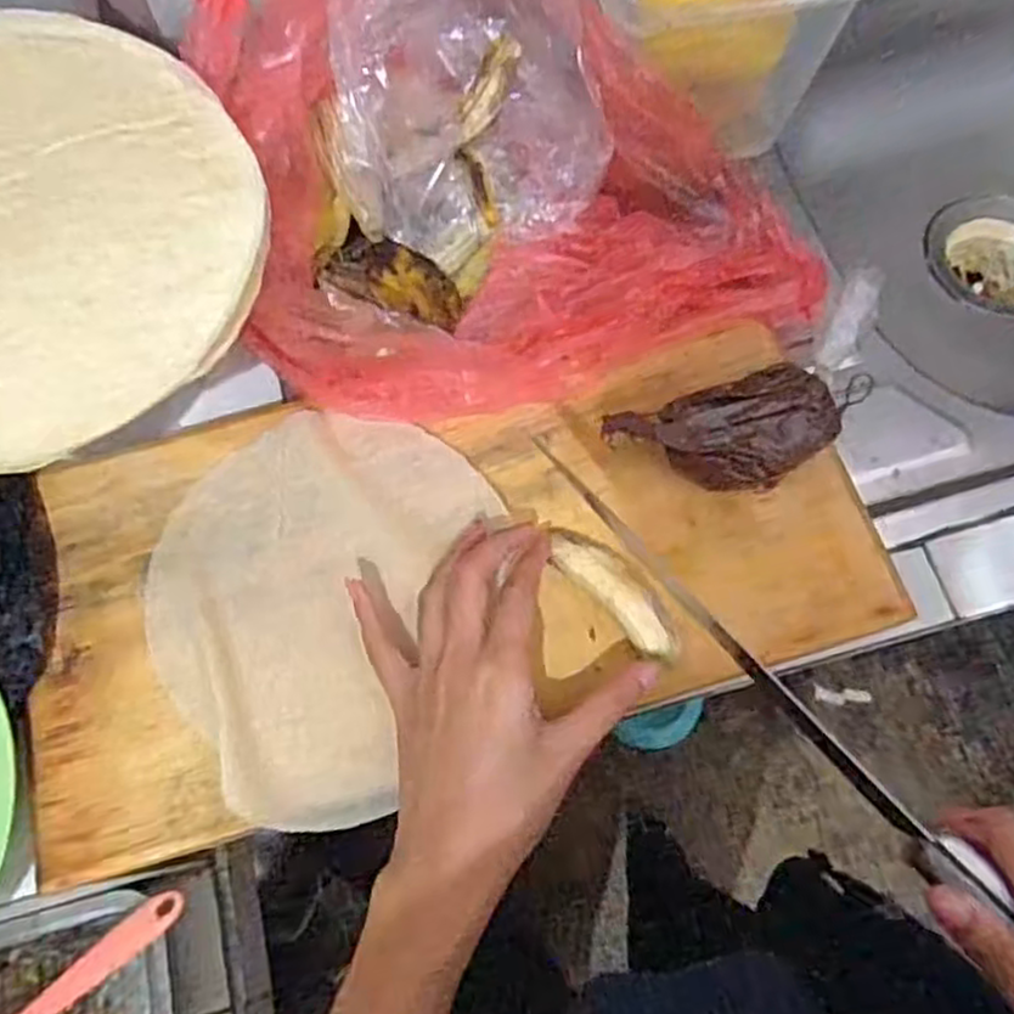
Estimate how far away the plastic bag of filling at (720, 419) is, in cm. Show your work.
Endpoints: (601, 432), (872, 388)
Real size ≈ 13.0 cm
Size in pixels = √((872 - 601)² + (432 - 388)²) = 275 px
Focal length ≈ 840 px
Depth = focal length × real size / size in pixels = 840 × 13.0 / 275 = 39.7 cm
